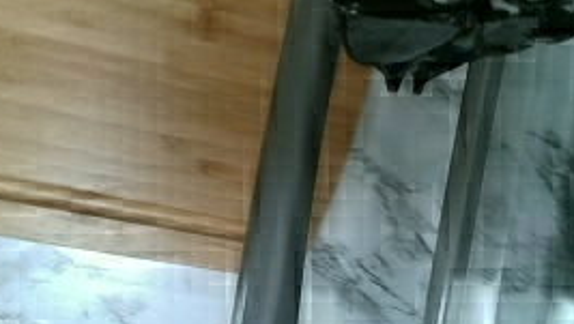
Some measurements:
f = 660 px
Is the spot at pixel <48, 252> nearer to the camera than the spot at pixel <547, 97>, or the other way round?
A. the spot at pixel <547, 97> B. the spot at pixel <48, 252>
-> B
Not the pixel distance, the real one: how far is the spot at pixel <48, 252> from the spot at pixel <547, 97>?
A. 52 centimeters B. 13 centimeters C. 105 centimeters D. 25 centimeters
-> D
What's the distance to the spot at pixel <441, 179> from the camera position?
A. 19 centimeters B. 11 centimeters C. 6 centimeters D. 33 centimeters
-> D
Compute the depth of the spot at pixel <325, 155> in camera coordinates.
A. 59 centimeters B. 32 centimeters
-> B
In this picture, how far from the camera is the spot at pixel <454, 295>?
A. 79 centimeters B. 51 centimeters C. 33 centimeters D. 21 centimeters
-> C
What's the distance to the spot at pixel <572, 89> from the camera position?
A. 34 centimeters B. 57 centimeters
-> A
